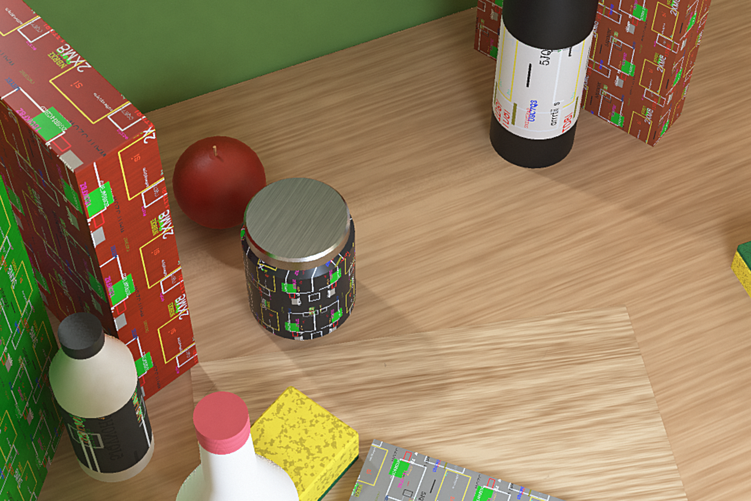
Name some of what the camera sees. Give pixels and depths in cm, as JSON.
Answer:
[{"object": "jar", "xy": [299, 258], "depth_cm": 106.8}]

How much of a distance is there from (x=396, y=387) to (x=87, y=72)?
1.191 feet

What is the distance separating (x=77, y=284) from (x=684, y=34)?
0.529 meters

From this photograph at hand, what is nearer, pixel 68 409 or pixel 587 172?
pixel 68 409

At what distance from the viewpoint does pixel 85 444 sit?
103.7 centimetres

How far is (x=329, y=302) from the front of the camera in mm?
1120

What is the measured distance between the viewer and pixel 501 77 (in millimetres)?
1201

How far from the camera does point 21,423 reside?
1.011m

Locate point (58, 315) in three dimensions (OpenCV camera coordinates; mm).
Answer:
(-257, 52, 1156)

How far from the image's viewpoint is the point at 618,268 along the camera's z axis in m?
1.200

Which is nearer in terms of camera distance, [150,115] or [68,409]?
[68,409]

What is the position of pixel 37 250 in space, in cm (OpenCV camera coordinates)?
(-25.7, 0.0, 108.5)

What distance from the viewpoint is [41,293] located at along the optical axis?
1.160m

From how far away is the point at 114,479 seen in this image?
1079mm

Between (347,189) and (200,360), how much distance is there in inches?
8.26

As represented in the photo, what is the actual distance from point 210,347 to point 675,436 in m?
0.375

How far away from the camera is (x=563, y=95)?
1191 millimetres

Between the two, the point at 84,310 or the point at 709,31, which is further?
the point at 709,31
